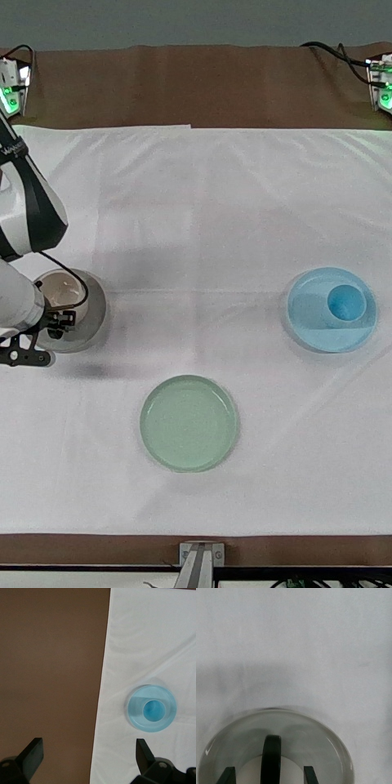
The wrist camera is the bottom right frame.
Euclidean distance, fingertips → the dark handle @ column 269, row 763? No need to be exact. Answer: Around 1 cm to the dark handle @ column 269, row 763.
